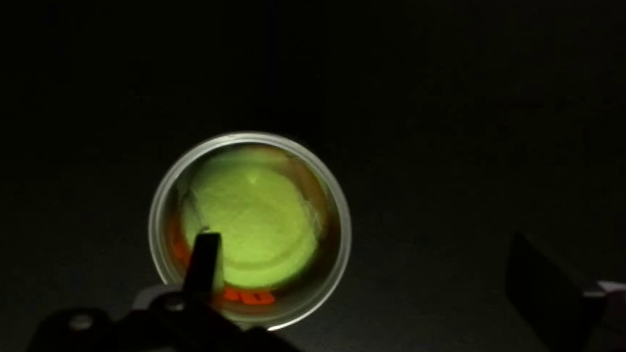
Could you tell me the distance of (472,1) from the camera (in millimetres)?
409

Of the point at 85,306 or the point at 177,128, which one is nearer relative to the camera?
the point at 85,306

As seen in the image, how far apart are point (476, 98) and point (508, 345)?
0.979 feet

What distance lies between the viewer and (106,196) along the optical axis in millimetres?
412

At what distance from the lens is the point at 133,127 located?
1.340 feet

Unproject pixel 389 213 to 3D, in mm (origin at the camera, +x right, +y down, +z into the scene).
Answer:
(59, 30, 420)

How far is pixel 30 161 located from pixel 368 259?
280 mm

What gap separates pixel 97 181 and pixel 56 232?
0.055 metres

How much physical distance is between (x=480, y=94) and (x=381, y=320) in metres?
0.191

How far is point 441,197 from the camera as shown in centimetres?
42.0

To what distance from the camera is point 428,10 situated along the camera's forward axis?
0.408 meters

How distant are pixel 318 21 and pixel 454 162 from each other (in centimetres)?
14.9

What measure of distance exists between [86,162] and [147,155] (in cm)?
4.9

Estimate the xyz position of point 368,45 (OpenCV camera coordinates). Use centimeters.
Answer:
(4.1, -9.8, 40.9)

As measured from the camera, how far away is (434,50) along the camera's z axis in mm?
411

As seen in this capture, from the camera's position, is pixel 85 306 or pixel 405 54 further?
pixel 405 54

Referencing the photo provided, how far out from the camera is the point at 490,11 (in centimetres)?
41.0

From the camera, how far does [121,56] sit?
404 millimetres

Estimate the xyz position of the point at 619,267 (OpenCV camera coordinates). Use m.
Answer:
(0.237, 0.072, 0.428)

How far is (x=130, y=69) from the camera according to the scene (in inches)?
15.94
